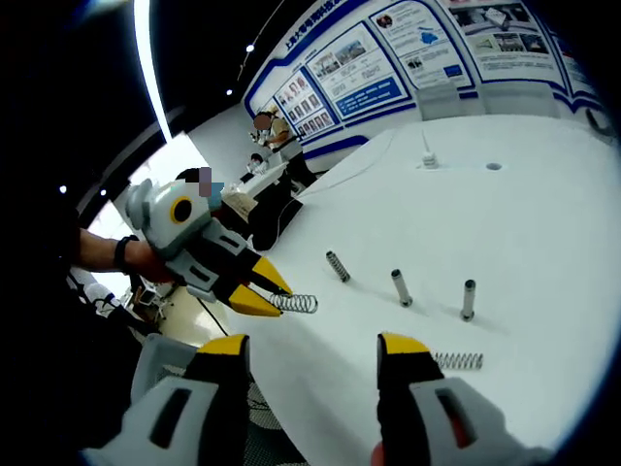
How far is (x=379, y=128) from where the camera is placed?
7.378ft

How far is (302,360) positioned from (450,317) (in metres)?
0.194

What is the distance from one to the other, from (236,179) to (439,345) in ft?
15.507

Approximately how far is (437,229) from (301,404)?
320 millimetres

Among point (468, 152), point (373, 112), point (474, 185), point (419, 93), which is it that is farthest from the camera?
point (373, 112)

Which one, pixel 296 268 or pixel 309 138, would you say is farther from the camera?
pixel 309 138

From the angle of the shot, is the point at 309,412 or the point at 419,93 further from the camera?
the point at 419,93

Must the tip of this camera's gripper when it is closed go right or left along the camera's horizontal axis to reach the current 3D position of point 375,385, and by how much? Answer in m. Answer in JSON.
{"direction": "right", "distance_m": 0.060}

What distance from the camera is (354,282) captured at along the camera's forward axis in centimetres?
30.6

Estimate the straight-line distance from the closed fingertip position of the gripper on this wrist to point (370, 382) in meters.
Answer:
0.116

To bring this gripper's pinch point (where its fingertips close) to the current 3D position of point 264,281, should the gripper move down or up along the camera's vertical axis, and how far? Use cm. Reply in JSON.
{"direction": "up", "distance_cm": 2.2}

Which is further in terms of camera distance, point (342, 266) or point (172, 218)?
point (342, 266)

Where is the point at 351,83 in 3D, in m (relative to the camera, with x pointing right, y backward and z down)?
(0.467, -1.966, -1.948)

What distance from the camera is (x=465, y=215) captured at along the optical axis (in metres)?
0.271

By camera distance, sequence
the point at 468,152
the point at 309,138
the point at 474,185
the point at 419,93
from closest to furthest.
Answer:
1. the point at 474,185
2. the point at 468,152
3. the point at 419,93
4. the point at 309,138

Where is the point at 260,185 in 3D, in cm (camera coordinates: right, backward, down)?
(-55.6, -201.5, -56.5)

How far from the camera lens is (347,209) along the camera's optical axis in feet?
1.663

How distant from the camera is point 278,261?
1.611 ft

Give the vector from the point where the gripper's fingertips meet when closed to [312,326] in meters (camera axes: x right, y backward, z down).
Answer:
(-0.006, -0.155, 0.064)

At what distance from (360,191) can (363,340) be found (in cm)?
42.1

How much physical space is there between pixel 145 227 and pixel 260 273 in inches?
5.24

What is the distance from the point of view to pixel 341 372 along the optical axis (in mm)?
201

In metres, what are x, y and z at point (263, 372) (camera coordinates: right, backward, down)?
(-0.076, -0.252, 0.196)

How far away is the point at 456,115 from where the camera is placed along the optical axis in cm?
119.5

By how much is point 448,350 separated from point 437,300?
0.068 m

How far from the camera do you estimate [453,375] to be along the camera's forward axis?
129 millimetres

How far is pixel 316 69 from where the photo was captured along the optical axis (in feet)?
6.763
